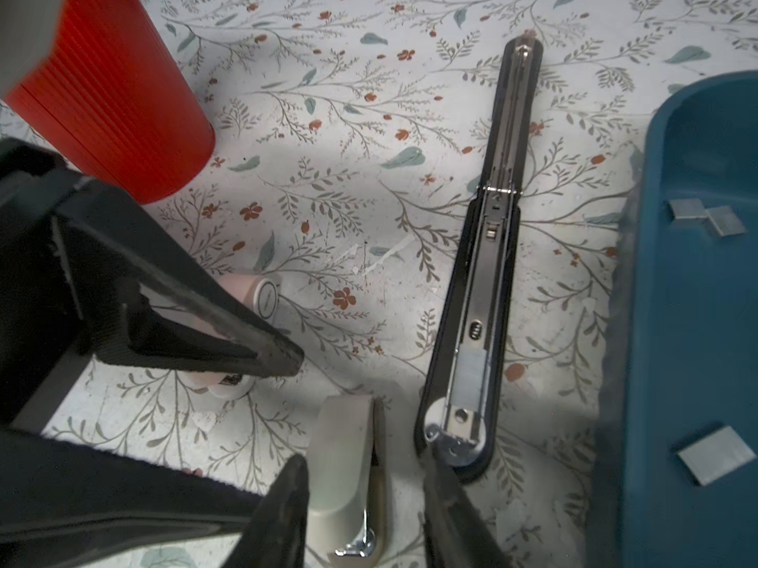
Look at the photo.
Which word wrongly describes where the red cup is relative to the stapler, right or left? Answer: Right
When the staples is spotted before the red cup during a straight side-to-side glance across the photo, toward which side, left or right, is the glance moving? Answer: Left
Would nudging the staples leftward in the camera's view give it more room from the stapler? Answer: No
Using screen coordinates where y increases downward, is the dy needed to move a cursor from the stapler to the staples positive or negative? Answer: Positive
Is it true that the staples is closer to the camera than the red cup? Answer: Yes
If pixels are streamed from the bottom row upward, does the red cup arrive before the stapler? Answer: No
